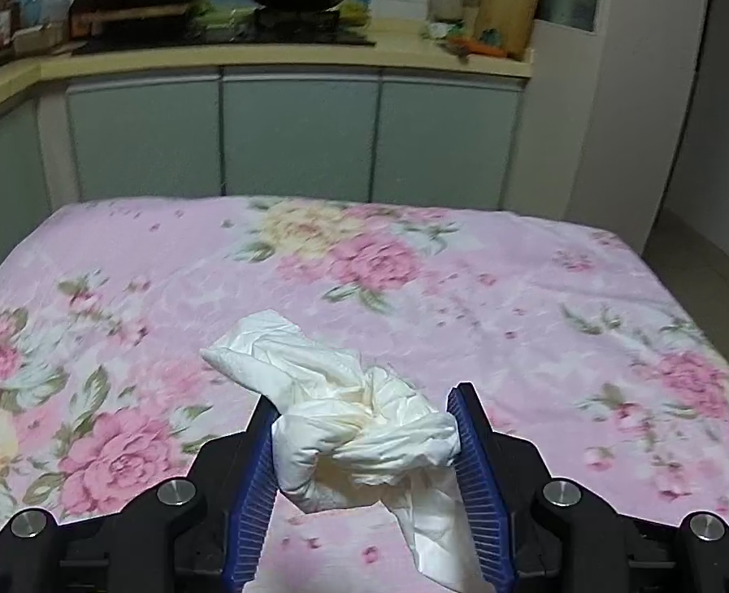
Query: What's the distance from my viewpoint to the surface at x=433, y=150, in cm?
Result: 121.4 centimetres
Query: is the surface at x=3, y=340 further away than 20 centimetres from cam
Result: yes
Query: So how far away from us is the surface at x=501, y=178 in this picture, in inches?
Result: 51.5 inches
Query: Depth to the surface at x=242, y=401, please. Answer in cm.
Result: 30.3 centimetres
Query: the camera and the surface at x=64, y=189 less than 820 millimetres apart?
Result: no
